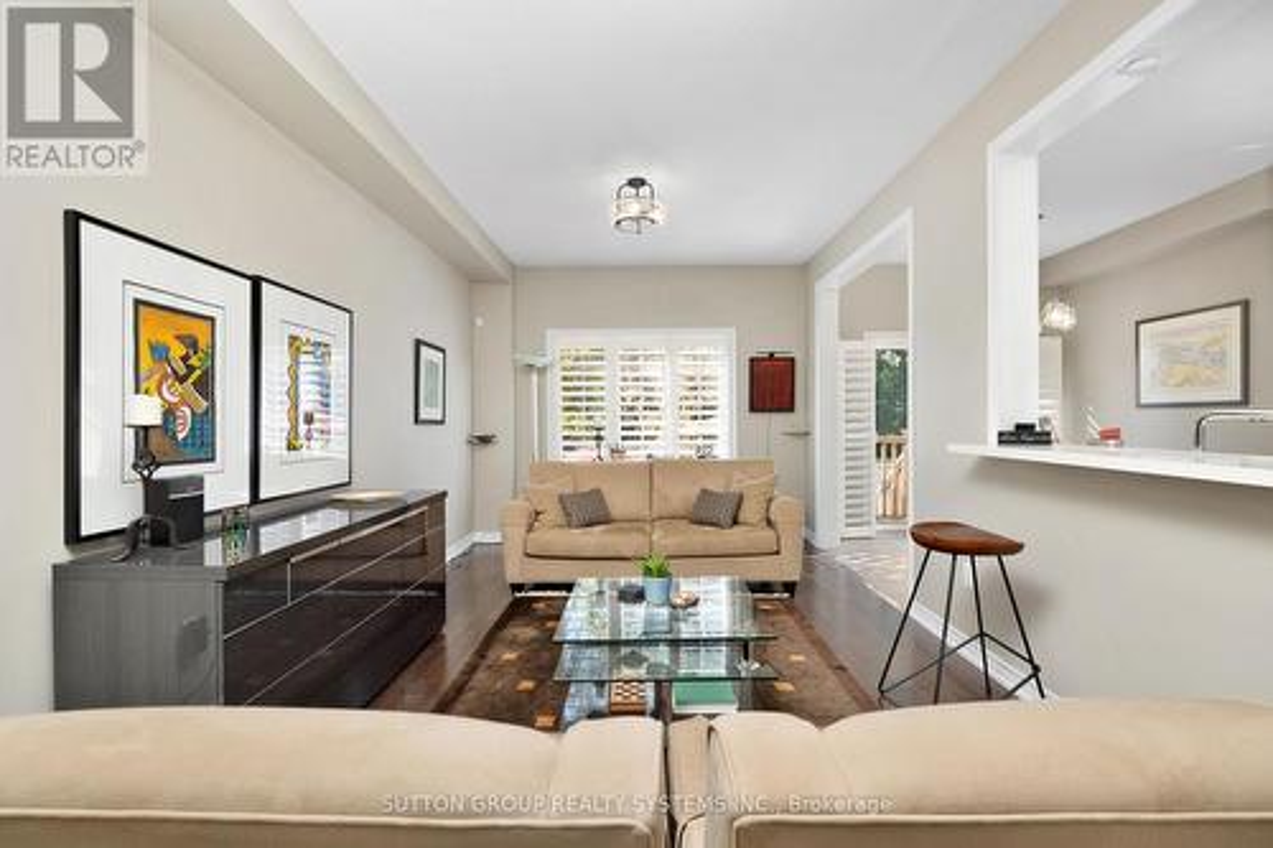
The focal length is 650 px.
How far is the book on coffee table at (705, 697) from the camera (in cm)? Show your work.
Endpoints: (672, 700), (738, 697)
Physical size ≈ 26.6 cm
Size in pixels = √((738 − 672)² + (700 − 697)²) = 66 px
Depth = focal length × physical size ÷ size in pixels = 650 × 26.6 ÷ 66 = 262.0 cm
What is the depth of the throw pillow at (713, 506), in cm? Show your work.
Endpoints: (692, 507), (740, 507)
Physical size ≈ 35.3 cm
Size in pixels = 740 − 692 = 48 px
Depth = focal length × physical size ÷ size in pixels = 650 × 35.3 ÷ 48 = 478.0 cm
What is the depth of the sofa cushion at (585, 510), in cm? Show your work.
Endpoints: (561, 511), (608, 505)
Physical size ≈ 34.9 cm
Size in pixels = √((608 − 561)² + (511 − 505)²) = 47 px
Depth = focal length × physical size ÷ size in pixels = 650 × 34.9 ÷ 47 = 482.7 cm
